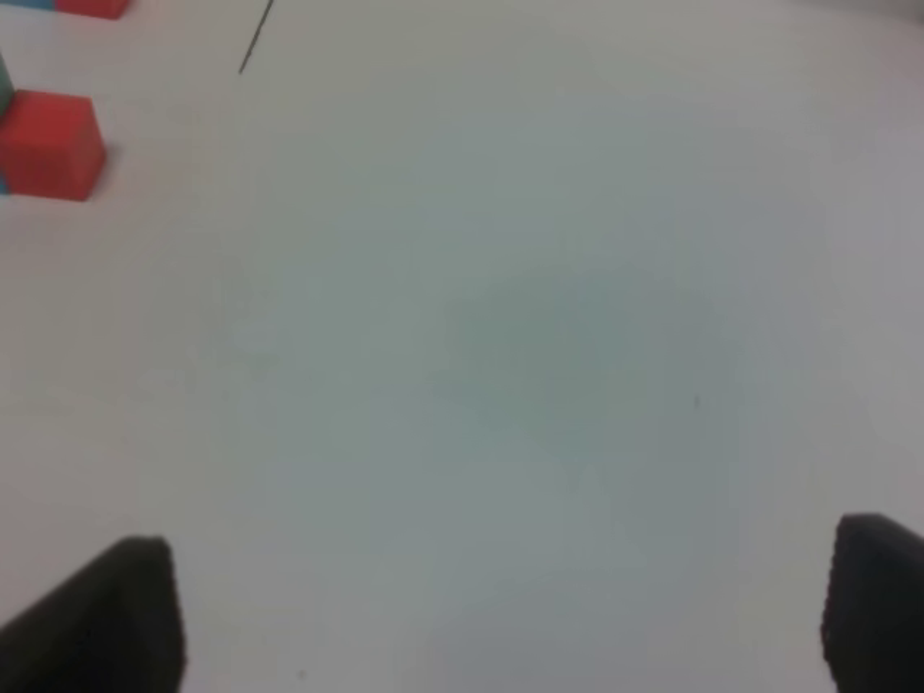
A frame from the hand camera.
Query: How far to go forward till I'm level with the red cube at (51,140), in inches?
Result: 14.4
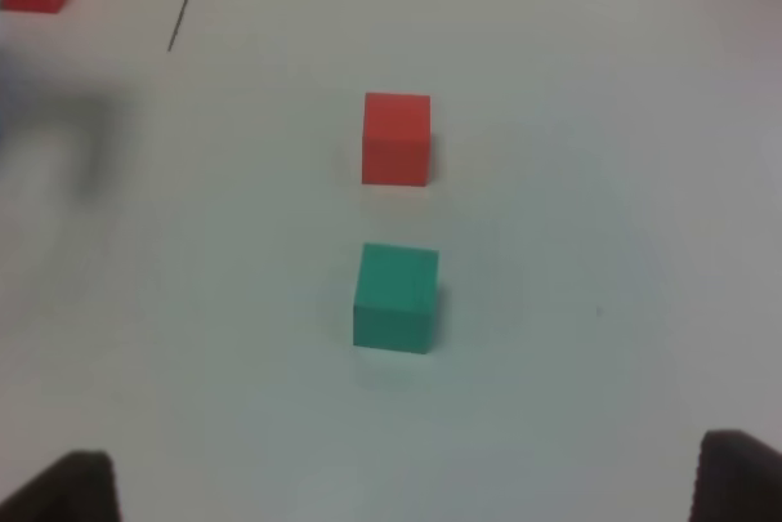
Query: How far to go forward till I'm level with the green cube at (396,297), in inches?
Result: 10.0
